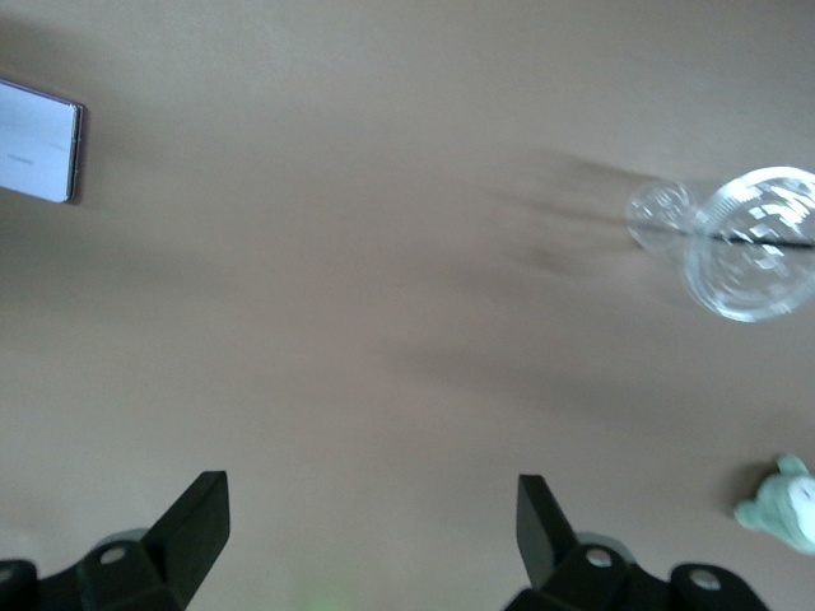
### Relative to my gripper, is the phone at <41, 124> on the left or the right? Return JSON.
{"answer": "left"}

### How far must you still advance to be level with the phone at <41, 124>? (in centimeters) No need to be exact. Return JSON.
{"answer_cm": 26}

